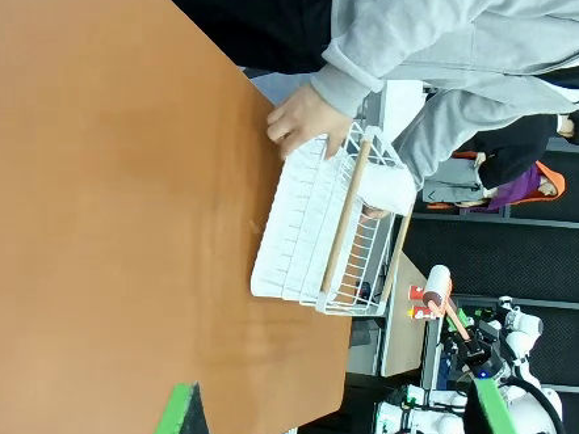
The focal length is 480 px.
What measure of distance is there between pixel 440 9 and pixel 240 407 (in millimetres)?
668

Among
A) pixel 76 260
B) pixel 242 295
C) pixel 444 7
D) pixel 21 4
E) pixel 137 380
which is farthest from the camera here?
pixel 242 295

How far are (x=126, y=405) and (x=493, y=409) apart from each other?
0.464 m

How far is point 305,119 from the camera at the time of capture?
715 mm

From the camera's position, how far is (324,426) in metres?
2.047

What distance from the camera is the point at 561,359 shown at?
3.696 metres

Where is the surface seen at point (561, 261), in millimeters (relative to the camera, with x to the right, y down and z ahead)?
(2511, 375, 3900)

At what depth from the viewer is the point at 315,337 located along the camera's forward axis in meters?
1.017

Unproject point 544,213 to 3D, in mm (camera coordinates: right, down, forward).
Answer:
(2401, -76, 4069)

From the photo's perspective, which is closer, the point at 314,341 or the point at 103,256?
the point at 103,256

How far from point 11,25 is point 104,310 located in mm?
290

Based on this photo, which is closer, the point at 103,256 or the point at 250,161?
the point at 103,256

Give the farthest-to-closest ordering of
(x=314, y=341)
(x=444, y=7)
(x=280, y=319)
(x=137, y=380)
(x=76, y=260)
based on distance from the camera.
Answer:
1. (x=314, y=341)
2. (x=280, y=319)
3. (x=444, y=7)
4. (x=137, y=380)
5. (x=76, y=260)

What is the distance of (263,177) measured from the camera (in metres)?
0.776

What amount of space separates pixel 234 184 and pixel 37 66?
366 mm

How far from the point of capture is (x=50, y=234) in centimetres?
39.5

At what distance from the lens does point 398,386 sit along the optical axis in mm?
2143

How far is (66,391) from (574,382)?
4.425 meters

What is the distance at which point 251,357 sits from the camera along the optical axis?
2.479 ft

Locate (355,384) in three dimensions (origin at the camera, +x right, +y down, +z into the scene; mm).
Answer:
(303, 789, 2128)

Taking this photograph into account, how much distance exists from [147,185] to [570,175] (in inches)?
178.52

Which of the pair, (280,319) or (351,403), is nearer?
(280,319)

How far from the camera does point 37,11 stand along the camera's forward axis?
14.02 inches
